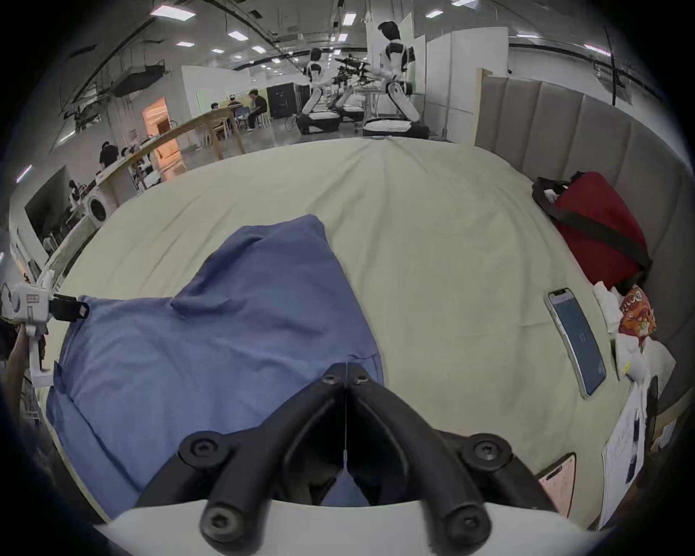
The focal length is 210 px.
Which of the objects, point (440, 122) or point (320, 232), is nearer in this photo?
point (320, 232)

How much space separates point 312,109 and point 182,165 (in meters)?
3.37

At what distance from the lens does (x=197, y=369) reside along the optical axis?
138mm

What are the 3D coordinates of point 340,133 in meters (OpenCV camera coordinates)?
(-0.105, -2.266, 2.708)

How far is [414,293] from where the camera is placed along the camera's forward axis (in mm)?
195

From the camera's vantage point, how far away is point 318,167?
0.44 m

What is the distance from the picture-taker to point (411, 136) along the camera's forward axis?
166.4cm

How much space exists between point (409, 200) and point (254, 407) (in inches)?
13.32

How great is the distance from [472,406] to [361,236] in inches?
8.56

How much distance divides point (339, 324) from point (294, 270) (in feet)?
0.24

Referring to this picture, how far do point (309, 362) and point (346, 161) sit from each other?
467mm

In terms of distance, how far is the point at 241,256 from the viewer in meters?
0.23

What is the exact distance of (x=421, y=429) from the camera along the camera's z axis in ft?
0.19

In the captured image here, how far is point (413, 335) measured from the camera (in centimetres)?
16.8

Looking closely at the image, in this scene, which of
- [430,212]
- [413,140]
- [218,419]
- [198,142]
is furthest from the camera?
[198,142]

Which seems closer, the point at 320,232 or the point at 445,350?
the point at 445,350

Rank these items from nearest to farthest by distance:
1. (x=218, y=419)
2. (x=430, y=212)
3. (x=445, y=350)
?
(x=218, y=419) → (x=445, y=350) → (x=430, y=212)

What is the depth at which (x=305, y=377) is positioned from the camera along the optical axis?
0.456 feet

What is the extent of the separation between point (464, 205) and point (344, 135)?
307.5 centimetres

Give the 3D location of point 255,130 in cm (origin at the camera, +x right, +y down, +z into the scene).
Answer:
(-252.9, -405.2, 432.6)

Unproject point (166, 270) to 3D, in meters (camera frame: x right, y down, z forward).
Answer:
(-0.279, -0.012, 0.236)

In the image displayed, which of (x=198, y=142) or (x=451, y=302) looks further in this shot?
(x=198, y=142)

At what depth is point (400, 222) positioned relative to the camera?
0.891 ft
